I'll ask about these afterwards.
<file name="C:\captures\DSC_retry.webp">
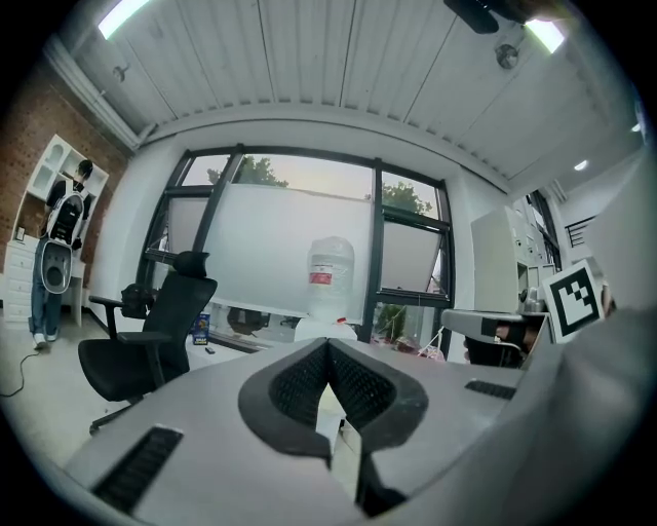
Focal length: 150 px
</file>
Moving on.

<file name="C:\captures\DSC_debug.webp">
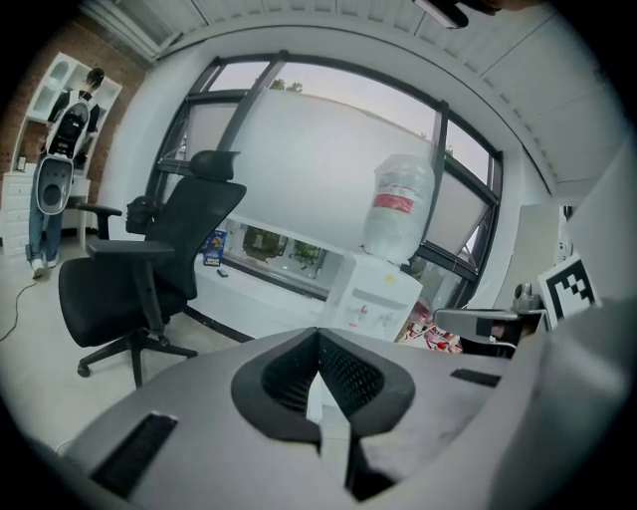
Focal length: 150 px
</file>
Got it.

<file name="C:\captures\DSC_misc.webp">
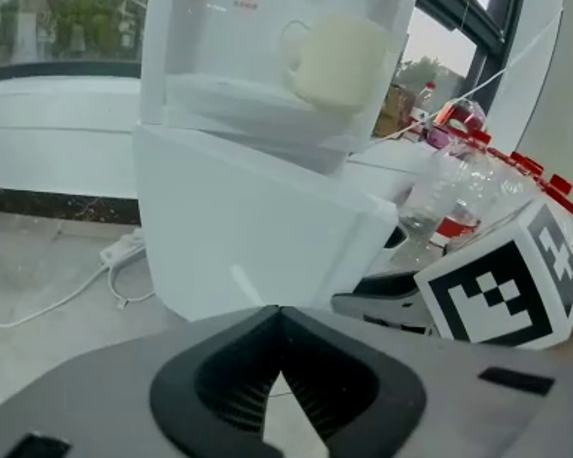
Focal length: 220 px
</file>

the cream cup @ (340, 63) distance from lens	0.17 m
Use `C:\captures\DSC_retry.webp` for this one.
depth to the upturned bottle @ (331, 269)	0.79 m
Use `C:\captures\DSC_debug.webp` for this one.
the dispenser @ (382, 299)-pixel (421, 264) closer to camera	the dispenser @ (382, 299)
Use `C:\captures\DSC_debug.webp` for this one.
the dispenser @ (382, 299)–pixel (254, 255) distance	1.06 m
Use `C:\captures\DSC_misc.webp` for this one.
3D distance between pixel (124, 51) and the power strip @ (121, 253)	0.71 m
